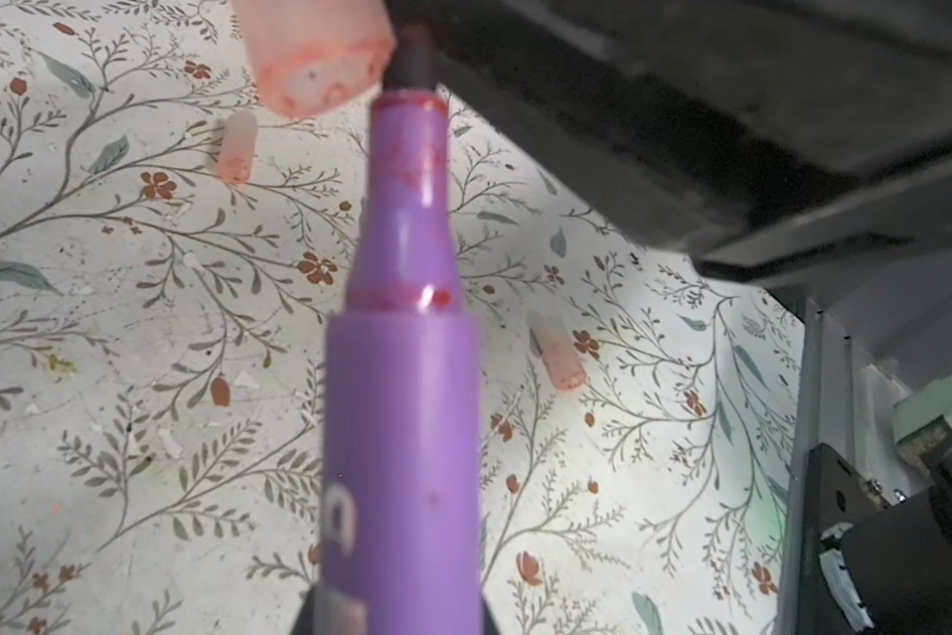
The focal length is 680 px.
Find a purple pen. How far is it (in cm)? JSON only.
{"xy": [399, 598], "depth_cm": 5.6}
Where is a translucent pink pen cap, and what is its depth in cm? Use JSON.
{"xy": [318, 36], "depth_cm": 6.8}
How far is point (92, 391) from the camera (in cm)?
21.4
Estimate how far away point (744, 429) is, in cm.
39.9
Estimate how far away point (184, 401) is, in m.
0.229
